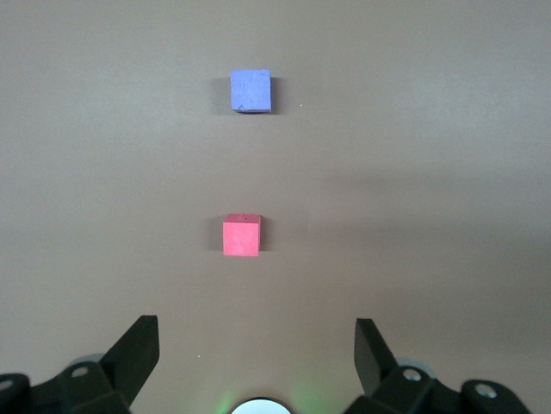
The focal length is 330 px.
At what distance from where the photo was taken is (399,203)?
0.612 m

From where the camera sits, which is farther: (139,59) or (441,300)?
(441,300)

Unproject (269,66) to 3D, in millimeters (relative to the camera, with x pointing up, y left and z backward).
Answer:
(243, 14, -561)

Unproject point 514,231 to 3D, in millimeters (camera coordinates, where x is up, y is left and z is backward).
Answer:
(-39, -446, -624)

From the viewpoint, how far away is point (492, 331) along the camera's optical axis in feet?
2.194

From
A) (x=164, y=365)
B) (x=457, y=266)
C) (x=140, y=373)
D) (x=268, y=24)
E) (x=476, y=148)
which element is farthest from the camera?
(x=164, y=365)

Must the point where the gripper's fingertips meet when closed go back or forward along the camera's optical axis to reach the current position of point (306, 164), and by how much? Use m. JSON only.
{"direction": "forward", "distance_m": 0.433}

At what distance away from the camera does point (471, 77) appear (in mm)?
565

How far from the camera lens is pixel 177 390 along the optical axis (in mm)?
699

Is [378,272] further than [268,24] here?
Yes

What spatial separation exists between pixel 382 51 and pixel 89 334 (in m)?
0.769

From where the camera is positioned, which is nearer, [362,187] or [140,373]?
[140,373]

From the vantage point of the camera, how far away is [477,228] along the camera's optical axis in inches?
24.52

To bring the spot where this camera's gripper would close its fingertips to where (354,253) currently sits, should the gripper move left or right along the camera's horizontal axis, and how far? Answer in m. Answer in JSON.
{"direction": "right", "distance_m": 0.155}

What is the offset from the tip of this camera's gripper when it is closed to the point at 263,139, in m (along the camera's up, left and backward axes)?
(0.188, 0.015, -0.423)

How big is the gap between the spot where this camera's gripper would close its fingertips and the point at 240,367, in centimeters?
58.9

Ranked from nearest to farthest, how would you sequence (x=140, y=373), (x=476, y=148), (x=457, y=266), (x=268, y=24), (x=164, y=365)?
(x=140, y=373) < (x=268, y=24) < (x=476, y=148) < (x=457, y=266) < (x=164, y=365)

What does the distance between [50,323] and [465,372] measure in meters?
0.856

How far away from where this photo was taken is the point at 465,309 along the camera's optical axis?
65.8cm

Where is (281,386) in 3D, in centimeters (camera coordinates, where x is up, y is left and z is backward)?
(-36.9, -0.6, -69.7)

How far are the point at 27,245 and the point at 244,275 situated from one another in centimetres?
41.5

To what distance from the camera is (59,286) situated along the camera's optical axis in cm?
64.7

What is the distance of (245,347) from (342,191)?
1.204ft

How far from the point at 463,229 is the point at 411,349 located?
0.265 meters

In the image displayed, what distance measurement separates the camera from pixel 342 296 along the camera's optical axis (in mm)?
652

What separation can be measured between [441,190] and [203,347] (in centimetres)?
55.3

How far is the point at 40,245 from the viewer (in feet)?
2.063
